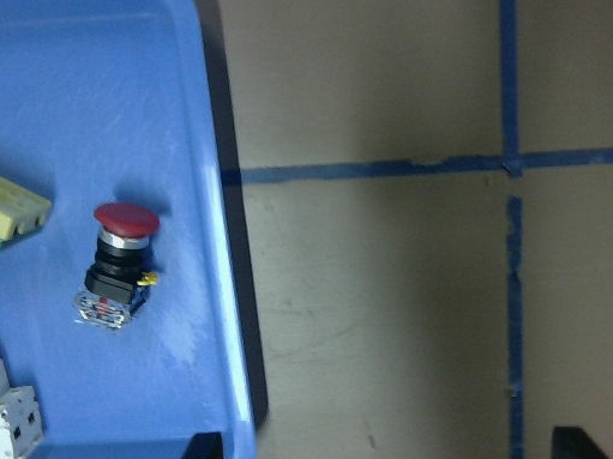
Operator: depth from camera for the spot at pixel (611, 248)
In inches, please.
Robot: Roughly 13.8 in from the viewpoint.
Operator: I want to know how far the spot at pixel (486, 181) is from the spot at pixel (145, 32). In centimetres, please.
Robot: approx 22.9 cm
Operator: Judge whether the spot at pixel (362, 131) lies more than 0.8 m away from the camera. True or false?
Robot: False
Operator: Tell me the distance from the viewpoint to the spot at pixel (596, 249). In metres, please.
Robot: 0.352 m from the camera.
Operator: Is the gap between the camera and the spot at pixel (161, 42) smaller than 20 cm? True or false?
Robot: False
